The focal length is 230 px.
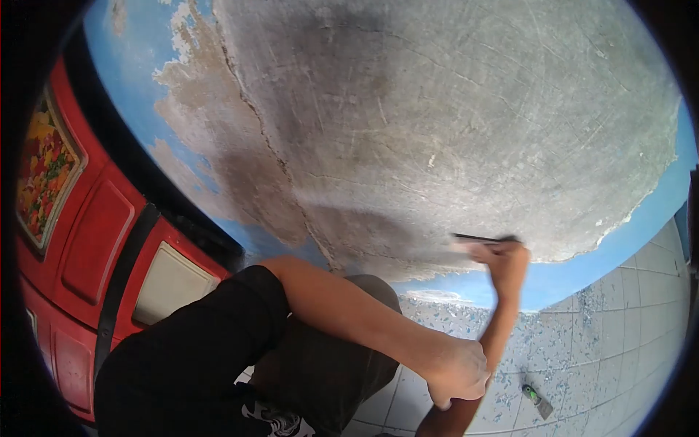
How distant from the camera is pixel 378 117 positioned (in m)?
0.184

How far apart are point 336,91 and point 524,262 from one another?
320 mm

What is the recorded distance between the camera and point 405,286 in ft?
1.914

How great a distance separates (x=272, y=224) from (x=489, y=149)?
438mm

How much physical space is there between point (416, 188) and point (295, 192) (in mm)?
185

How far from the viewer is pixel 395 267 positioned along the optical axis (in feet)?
1.586

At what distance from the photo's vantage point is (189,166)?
13.67 inches

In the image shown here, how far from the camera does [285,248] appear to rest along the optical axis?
1.894 ft

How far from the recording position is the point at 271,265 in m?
0.253

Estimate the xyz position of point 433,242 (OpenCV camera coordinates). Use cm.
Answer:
(11.7, 3.4, 34.9)

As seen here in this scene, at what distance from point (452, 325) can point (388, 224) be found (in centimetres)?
43.9

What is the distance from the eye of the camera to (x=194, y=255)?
1.663 feet

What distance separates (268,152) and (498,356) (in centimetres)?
42.3

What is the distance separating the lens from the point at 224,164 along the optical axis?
31.7 centimetres

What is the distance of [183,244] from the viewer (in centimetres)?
48.9

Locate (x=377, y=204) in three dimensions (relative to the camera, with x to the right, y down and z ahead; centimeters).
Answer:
(2.2, -2.3, 30.1)

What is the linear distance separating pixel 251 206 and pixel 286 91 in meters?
0.298

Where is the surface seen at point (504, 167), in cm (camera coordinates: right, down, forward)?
(14.1, -5.3, 18.5)
